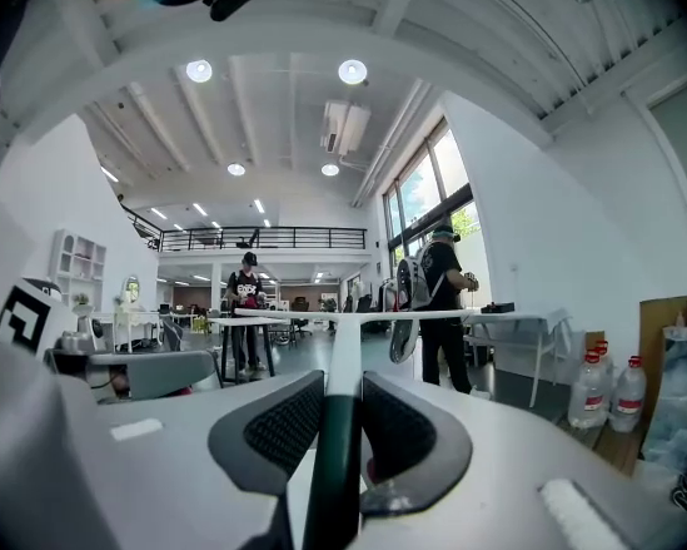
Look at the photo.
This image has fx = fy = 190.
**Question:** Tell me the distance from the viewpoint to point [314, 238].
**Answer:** Approximately 626.9 cm

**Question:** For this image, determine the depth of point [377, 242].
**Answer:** Approximately 564.6 cm

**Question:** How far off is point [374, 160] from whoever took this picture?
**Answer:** Approximately 455.4 cm

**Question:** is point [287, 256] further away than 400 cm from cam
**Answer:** Yes

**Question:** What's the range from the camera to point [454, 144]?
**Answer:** Approximately 267.6 cm

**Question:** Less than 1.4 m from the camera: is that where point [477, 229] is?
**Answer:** No

